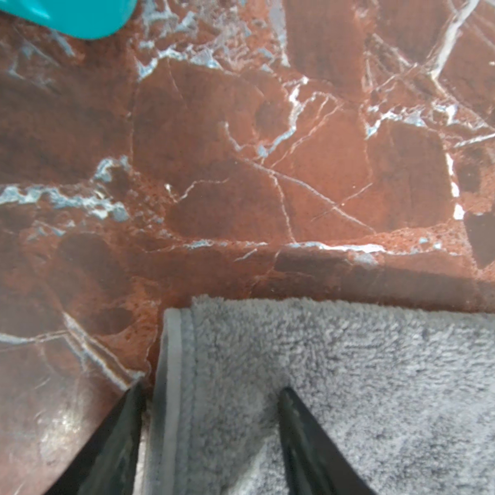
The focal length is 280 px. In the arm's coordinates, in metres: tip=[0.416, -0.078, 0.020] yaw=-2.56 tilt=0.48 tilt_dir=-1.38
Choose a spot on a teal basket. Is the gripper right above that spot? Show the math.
Teal basket: pixel (88, 19)
Where the gripper would land: (207, 407)
Error right in the picture ≈ -0.035 m
Error up in the picture ≈ 0.113 m
Picture right, in the arm's axes = (cos(yaw), sin(yaw)) = (cos(-2.56), sin(-2.56)) = (-0.836, -0.549)
Picture up, in the arm's axes = (-sin(yaw), cos(yaw)) = (0.549, -0.836)
Move = error right × picture right + error up × picture up = -0.035 × (-0.836, -0.549) + 0.113 × (0.549, -0.836) = (0.091, -0.075) m
Target = tip + move = (0.416, -0.078) + (0.091, -0.075) = (0.507, -0.153) m
Length of the move = √(0.091² + (-0.075)²) = 0.118 m
Lined up (within 0.02 m)? 0.118 ≥ 0.02, so no
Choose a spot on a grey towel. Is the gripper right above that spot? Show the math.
Grey towel: pixel (451, 403)
Where the gripper would land: (207, 407)
Error right in the picture ≈ 0.099 m
Error up in the picture ≈ -0.009 m
Picture right, in the arm's axes = (cos(yaw), sin(yaw)) = (cos(-2.56), sin(-2.56)) = (-0.836, -0.549)
Picture up, in the arm's axes = (-sin(yaw), cos(yaw)) = (0.549, -0.836)
Move = error right × picture right + error up × picture up = 0.099 × (-0.836, -0.549) + (-0.009) × (0.549, -0.836) = (-0.088, -0.047) m
Target = tip + move = (0.416, -0.078) + (-0.088, -0.047) = (0.328, -0.125) m
Length of the move = √((-0.088)² + (-0.047)²) = 0.100 m
Lined up (within 0.02 m)? 0.100 ≥ 0.02, so no
